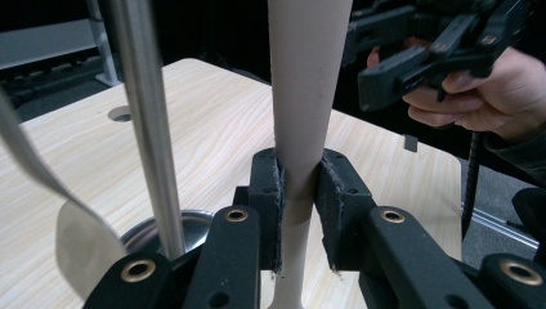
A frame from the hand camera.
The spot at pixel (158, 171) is 15 cm above the table.
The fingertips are 20 cm off the table.
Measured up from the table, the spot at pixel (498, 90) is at 20 cm.
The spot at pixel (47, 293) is 0 cm above the table.
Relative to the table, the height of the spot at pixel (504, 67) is 22 cm.
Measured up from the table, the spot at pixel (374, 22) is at 23 cm.
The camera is 27 cm above the table.
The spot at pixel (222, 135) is 0 cm above the table.
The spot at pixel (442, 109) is 17 cm above the table.
